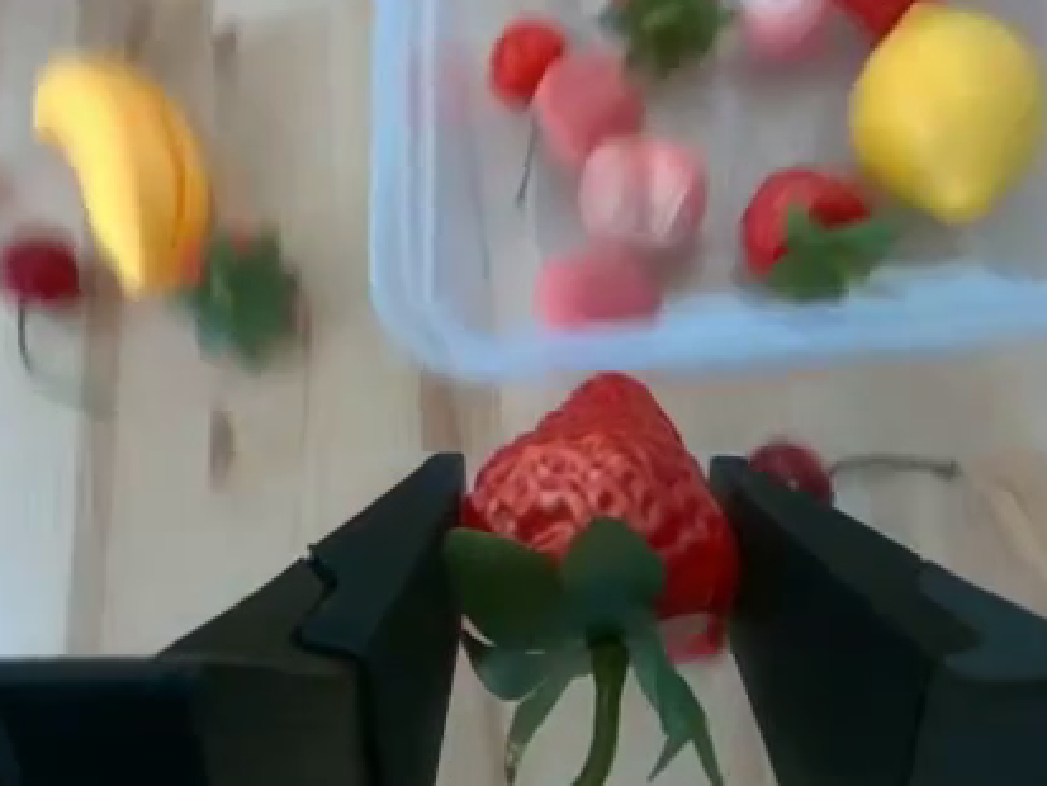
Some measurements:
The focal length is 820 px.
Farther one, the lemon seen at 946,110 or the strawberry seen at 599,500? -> The lemon
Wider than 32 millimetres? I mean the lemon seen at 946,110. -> Yes
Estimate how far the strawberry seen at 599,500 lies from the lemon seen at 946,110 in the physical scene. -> Roughly 154 millimetres
